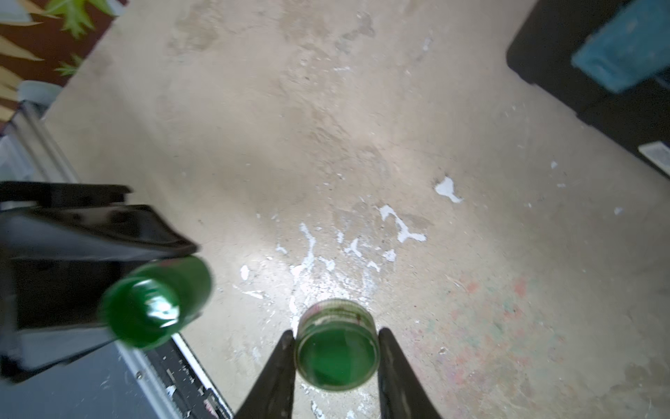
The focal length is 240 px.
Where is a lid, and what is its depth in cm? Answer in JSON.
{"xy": [337, 353], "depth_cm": 8.4}
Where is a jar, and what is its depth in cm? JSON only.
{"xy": [155, 301], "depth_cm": 9.9}
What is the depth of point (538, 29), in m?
0.213
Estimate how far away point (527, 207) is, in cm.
25.7
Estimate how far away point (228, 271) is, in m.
0.322
